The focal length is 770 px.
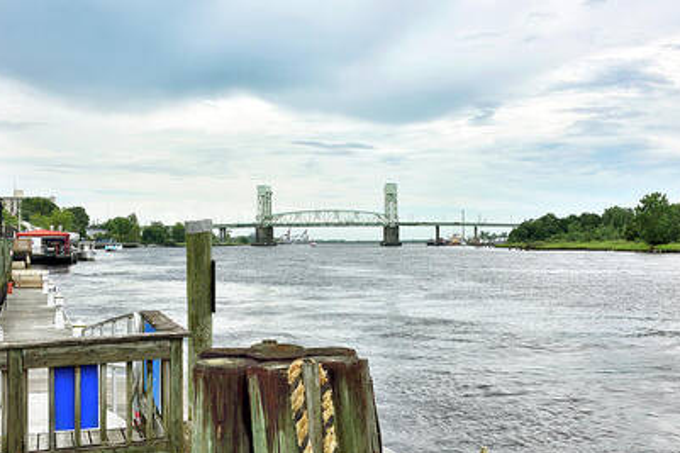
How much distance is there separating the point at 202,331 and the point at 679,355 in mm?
27405

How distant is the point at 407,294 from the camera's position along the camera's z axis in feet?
208

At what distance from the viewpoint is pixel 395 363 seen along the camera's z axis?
2798 cm

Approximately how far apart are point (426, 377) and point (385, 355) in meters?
4.43

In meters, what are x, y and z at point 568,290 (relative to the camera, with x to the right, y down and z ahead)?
(20.22, 5.66, 69.09)

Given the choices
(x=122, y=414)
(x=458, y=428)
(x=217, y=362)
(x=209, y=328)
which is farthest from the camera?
(x=458, y=428)

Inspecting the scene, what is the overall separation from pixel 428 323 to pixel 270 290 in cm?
2617

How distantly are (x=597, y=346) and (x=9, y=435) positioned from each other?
31.0 meters

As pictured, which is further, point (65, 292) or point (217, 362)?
point (65, 292)

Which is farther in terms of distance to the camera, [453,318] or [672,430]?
[453,318]

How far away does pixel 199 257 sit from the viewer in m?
9.53

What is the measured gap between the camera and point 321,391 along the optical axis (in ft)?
13.0

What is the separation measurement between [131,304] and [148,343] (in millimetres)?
42092

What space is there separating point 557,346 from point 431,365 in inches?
330

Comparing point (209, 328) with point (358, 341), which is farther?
point (358, 341)

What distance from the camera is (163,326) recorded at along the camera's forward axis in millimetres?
8070

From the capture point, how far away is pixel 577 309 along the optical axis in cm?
5147

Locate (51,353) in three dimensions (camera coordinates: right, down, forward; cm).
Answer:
(-254, 112, 674)

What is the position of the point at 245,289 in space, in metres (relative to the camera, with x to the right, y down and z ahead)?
(-8.49, 5.58, 68.54)

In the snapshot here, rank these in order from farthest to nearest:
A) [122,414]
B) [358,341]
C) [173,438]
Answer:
[358,341] → [122,414] → [173,438]

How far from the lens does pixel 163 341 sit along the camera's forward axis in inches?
286

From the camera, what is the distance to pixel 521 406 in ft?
71.5

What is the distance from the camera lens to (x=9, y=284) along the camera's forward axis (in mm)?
38140
